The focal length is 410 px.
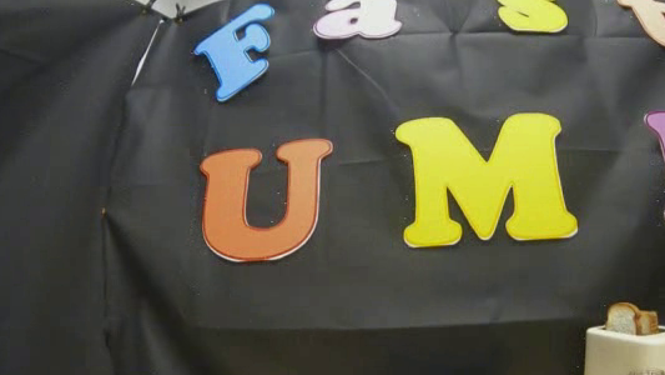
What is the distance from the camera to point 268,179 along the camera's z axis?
0.822m

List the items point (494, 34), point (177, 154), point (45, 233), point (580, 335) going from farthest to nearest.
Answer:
point (177, 154) > point (494, 34) > point (45, 233) > point (580, 335)

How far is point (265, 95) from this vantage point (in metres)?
0.931

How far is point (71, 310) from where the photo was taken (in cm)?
68.5

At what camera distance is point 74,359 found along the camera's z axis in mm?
638

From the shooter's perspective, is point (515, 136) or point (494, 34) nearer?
point (515, 136)

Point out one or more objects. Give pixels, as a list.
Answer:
- white toaster [638,364]

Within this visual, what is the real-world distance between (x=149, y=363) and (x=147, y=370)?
0.068 ft

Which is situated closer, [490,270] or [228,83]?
[490,270]

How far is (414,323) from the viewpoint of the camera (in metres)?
0.619

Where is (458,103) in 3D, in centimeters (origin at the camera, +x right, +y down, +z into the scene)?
(24.7, -20.5, 76.3)

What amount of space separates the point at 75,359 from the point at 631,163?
4.028 feet

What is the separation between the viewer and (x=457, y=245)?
65.8 cm

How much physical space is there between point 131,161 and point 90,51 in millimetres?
430

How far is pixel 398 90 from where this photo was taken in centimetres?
81.9

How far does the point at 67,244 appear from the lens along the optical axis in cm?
73.8

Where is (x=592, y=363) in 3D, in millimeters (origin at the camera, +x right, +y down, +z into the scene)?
(408, 288, 459)

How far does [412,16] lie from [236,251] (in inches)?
29.93
